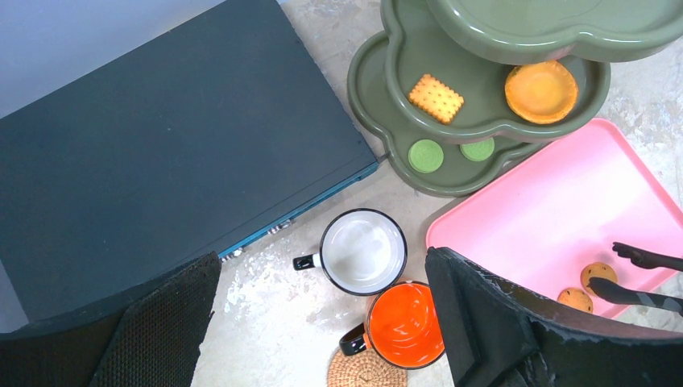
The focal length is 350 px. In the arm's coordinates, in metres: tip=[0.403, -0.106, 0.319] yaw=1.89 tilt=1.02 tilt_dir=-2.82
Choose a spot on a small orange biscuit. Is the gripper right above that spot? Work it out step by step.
Small orange biscuit: pixel (432, 96)
Spot straight below the gripper: (340, 259)
Offset right in the image: about 0.089 m
Offset up in the image: about 0.151 m
Image right, in the arm's axes = (cos(yaw), sin(yaw)) = (cos(1.89), sin(1.89)) = (-0.314, 0.949)
Image up, in the arm's axes = (-sin(yaw), cos(yaw)) = (-0.949, -0.314)
Move = offset right * image right + offset up * image up = 0.089 * (-0.314, 0.949) + 0.151 * (-0.949, -0.314) = (-0.171, 0.037) m
Target = tip + move = (0.403, -0.106) + (-0.171, 0.037) = (0.232, -0.069) m
Distance to move = sqrt((-0.171)^2 + 0.037^2) = 0.175 m
Lined up (within 0.02 m)? 0.175 >= 0.02, so no
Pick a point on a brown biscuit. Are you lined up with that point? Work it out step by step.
Brown biscuit: pixel (598, 269)
Spot straight below the gripper: (340, 259)
Offset right in the image: about 0.326 m
Offset up in the image: about -0.013 m
Image right, in the arm's axes = (cos(yaw), sin(yaw)) = (cos(1.89), sin(1.89)) = (-0.314, 0.949)
Image up, in the arm's axes = (-sin(yaw), cos(yaw)) = (-0.949, -0.314)
Move = offset right * image right + offset up * image up = 0.326 * (-0.314, 0.949) + (-0.013) * (-0.949, -0.314) = (-0.090, 0.313) m
Target = tip + move = (0.403, -0.106) + (-0.090, 0.313) = (0.313, 0.207) m
Distance to move = sqrt((-0.090)^2 + 0.313^2) = 0.326 m
Lined up (within 0.02 m)? 0.326 >= 0.02, so no
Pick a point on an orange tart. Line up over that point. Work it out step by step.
Orange tart: pixel (541, 89)
Spot straight below the gripper: (340, 259)
Offset right in the image: about 0.185 m
Offset up in the image: about 0.151 m
Image right, in the arm's axes = (cos(yaw), sin(yaw)) = (cos(1.89), sin(1.89)) = (-0.314, 0.949)
Image up, in the arm's axes = (-sin(yaw), cos(yaw)) = (-0.949, -0.314)
Move = offset right * image right + offset up * image up = 0.185 * (-0.314, 0.949) + 0.151 * (-0.949, -0.314) = (-0.201, 0.128) m
Target = tip + move = (0.403, -0.106) + (-0.201, 0.128) = (0.202, 0.022) m
Distance to move = sqrt((-0.201)^2 + 0.128^2) = 0.238 m
Lined up before moving (within 0.02 m)? 0.238 >= 0.02, so no
